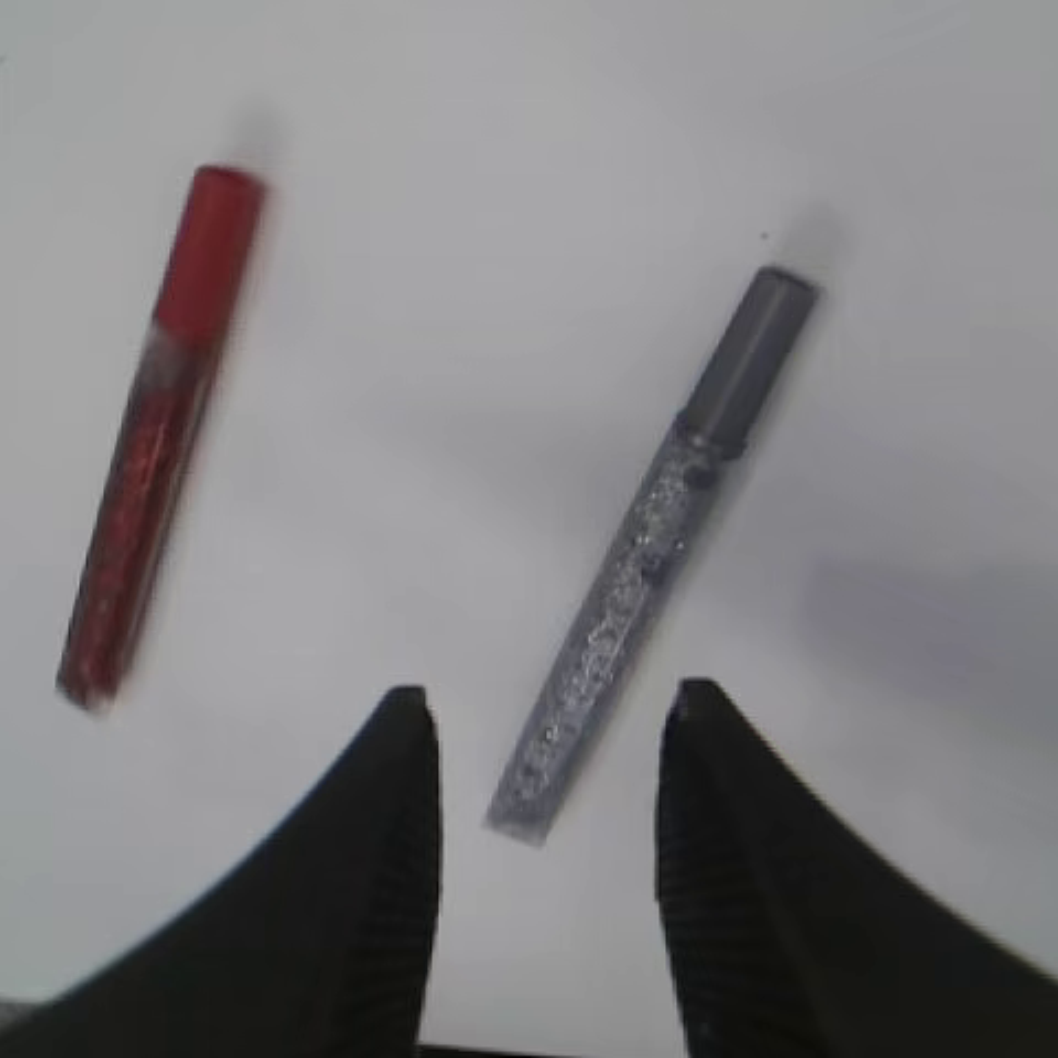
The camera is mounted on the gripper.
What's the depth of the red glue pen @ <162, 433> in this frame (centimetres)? 23
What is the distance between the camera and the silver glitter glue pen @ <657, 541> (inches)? 8
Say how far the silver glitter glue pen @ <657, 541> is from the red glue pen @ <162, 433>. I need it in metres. 0.11
